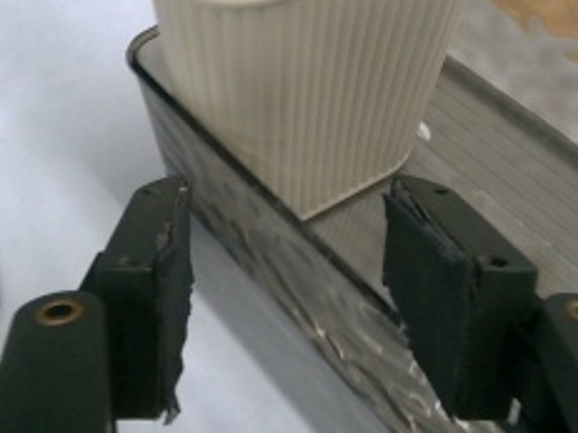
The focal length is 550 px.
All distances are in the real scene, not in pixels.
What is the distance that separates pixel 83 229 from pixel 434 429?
149mm

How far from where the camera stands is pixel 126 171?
0.233 metres

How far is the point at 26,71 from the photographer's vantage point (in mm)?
260

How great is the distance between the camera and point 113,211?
224 millimetres

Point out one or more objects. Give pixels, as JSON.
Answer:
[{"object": "cream pump bottle", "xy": [314, 26]}]

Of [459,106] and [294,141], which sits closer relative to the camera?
[294,141]

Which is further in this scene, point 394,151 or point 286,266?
point 394,151

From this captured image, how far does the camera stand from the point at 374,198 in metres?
0.229

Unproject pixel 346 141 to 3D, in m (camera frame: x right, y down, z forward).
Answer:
(0.020, -0.026, 0.191)

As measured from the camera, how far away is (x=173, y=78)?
15.2 cm

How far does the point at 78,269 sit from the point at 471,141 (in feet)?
0.576

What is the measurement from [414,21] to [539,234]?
4.36 inches

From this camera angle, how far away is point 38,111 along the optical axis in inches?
9.75

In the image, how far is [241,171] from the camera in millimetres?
145

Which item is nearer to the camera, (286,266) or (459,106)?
(286,266)

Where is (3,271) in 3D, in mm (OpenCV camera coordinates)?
(-114, 22, 209)

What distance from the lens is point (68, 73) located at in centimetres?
26.0

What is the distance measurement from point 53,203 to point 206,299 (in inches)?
3.14
